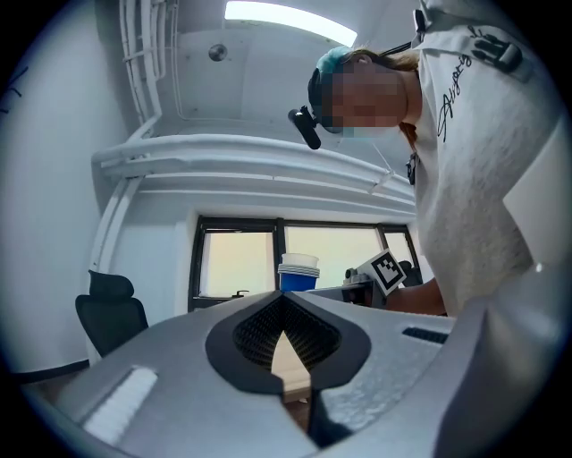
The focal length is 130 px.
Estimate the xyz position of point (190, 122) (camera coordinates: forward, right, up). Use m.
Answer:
(1.434, -1.346, 1.467)

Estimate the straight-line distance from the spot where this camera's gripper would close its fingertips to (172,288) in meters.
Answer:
1.22

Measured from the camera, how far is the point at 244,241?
4.825 ft

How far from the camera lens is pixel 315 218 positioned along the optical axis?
5.489 ft

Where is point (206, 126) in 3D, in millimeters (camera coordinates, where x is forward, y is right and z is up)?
(1521, -1102, 1386)

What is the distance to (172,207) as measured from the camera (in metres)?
1.10

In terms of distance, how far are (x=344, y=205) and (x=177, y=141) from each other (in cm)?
181.4

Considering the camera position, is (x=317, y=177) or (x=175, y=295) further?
(x=317, y=177)

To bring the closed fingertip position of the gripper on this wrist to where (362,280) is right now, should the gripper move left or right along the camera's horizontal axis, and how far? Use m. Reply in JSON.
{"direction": "right", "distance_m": 0.130}

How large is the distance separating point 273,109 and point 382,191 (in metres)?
1.95

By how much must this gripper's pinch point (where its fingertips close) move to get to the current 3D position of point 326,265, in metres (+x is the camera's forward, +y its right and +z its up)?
(1.484, 0.516, -0.460)

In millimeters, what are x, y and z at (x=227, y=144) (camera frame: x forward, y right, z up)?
(879, -423, 592)

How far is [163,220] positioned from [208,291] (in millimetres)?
825

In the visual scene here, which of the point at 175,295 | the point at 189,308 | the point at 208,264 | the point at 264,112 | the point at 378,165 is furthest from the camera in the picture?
the point at 378,165

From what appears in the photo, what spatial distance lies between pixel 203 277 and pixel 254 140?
1.36m

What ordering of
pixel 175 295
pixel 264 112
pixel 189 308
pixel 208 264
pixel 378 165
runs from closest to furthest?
pixel 175 295, pixel 189 308, pixel 208 264, pixel 264 112, pixel 378 165

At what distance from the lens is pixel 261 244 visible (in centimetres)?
150.7

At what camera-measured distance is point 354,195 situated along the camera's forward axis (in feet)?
5.54

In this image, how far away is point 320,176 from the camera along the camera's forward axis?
1.27 meters

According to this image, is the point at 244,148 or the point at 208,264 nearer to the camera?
the point at 244,148

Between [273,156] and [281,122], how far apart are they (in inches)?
50.94

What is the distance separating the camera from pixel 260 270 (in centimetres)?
139.1

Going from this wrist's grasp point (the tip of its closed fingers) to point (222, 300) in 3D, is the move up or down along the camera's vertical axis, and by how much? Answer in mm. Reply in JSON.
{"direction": "down", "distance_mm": 678}

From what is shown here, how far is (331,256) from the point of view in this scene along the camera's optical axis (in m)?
1.66

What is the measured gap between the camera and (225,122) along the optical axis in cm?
158.8

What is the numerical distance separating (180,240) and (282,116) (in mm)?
2148

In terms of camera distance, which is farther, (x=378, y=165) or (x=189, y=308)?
(x=378, y=165)
